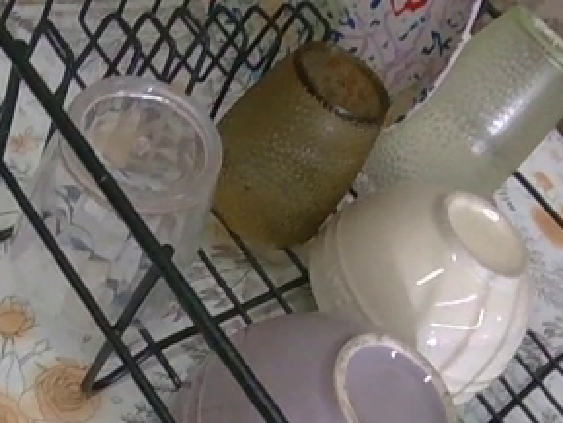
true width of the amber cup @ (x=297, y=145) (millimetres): 64
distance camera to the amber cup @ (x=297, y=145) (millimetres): 330
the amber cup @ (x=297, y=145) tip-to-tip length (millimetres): 97
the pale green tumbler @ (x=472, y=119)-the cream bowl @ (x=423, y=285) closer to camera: cream bowl
